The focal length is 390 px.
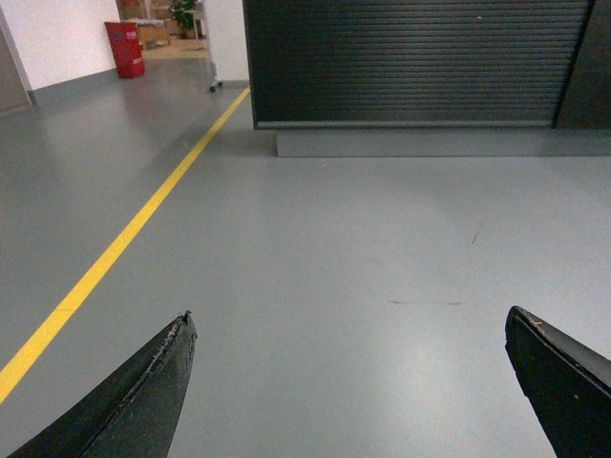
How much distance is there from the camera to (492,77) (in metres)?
1.66

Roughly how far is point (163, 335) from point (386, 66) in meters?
1.77

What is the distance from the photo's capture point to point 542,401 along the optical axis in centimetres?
8.4

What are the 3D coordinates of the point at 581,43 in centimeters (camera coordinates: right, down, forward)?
(110.3, -80.0, 156.8)

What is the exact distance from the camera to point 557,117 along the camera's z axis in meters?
1.72

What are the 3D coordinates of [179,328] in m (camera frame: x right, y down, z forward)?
(-0.032, 0.022, 0.091)

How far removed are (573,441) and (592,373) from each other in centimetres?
1.6

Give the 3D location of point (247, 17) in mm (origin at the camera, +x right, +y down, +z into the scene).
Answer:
(-274, -922, 1598)

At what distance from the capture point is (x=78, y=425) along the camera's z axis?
0.215ft

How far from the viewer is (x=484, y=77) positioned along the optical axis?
5.439ft

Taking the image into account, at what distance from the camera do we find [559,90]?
1663mm

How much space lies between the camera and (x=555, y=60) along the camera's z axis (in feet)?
5.26

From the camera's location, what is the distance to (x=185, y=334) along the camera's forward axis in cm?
9.5

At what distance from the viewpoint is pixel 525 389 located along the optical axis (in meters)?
0.09

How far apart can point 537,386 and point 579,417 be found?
11mm

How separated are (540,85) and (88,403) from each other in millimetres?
2016
